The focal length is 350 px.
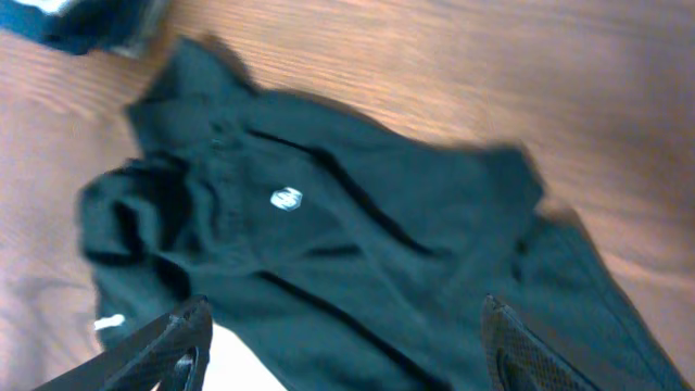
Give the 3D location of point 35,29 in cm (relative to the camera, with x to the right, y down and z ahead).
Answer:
(-34.8, -18.5, 39.4)

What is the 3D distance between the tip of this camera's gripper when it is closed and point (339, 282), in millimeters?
222

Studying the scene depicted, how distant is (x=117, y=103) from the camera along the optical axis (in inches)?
16.53

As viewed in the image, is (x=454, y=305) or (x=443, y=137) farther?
(x=443, y=137)

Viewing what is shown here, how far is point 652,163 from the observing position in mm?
265

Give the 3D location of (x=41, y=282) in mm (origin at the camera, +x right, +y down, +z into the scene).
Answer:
(-356, 105, 411)

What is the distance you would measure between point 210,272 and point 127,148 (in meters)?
0.193

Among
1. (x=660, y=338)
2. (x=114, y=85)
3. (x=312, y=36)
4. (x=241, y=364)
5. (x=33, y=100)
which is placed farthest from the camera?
(x=33, y=100)

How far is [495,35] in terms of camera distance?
31.1 cm

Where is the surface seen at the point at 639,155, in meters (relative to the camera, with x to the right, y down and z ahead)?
(0.227, -0.029, 0.268)

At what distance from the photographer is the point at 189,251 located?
33.2 centimetres

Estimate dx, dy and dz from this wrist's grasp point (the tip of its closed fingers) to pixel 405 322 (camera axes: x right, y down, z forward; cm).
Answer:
(5.1, 7.2, 19.9)

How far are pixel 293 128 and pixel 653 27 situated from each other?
30.6 centimetres

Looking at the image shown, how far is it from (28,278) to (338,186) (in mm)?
405

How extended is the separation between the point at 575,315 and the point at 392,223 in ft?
0.501

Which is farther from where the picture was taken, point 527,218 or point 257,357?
point 257,357

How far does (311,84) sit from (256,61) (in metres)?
0.071

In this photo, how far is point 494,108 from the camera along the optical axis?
11.91 inches

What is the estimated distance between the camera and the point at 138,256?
0.334m

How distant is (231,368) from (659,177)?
0.392 metres

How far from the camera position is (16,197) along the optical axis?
17.43 inches

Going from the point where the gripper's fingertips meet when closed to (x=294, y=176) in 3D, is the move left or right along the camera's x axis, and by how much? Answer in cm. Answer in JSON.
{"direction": "left", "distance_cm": 4.4}

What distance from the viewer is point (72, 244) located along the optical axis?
407mm

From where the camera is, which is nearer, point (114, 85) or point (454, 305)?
point (454, 305)

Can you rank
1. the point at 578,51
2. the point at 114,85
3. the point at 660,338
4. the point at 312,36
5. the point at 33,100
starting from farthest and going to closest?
1. the point at 33,100
2. the point at 114,85
3. the point at 312,36
4. the point at 578,51
5. the point at 660,338

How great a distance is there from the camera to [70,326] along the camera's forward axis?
39.0 cm

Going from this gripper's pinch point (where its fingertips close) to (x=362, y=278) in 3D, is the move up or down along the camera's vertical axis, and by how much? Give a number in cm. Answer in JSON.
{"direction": "down", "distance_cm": 3.9}
